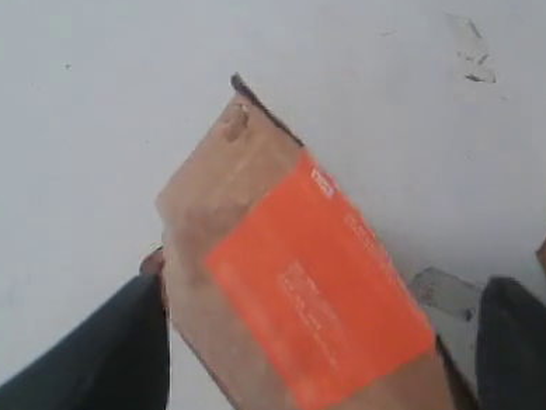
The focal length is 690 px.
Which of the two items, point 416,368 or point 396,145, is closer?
point 416,368

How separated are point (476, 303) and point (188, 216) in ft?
0.657

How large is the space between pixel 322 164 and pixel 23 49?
173 millimetres

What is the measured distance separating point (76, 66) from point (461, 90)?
23.1 centimetres

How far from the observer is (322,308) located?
0.221 m

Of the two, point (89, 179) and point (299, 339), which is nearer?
point (299, 339)

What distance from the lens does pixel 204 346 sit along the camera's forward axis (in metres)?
0.313

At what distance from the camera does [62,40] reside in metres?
0.382

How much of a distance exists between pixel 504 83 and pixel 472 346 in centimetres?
17.1

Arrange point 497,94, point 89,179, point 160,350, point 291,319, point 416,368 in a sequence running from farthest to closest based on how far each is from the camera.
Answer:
point 497,94 → point 89,179 → point 291,319 → point 416,368 → point 160,350

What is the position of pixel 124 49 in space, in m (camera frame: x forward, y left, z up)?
(0.388, 0.083, 0.087)

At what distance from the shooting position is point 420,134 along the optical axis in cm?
41.2

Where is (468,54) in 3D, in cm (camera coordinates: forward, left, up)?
(43.8, -12.7, 9.8)

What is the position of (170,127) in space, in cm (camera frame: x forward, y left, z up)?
(37.9, 5.6, 4.3)

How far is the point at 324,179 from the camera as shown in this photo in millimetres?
196

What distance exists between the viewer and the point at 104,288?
0.346 m

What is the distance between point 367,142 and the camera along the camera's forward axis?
1.321 feet

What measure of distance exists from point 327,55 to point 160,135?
0.115m

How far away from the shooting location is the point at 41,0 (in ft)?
1.267

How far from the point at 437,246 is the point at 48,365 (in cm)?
32.4

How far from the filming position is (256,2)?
16.39 inches

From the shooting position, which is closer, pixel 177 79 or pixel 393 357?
pixel 393 357

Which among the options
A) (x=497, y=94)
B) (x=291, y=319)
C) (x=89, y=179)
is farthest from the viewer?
(x=497, y=94)
